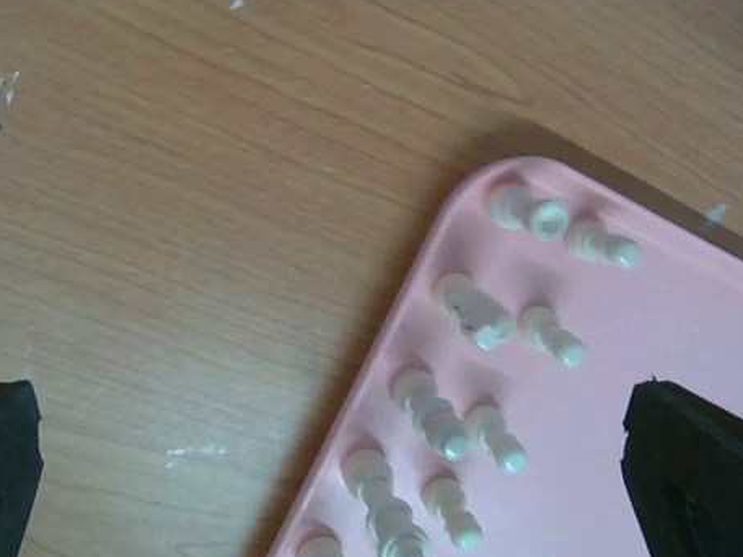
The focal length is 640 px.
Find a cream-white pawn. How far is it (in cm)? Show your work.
Pixel: (434, 417)
Opposite edges: (415, 427), (447, 403)
Apparent size = √((447 - 415)² + (427 - 403)²) = 40 px
Real size ≈ 1.4 cm
Distance from the camera = focal length · real size / apparent size = 640 · 1.4 / 40 = 22.4 cm
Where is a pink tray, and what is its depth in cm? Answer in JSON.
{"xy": [698, 320], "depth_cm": 26.3}
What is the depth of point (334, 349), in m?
0.232
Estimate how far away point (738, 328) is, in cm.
26.8
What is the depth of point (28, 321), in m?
0.207
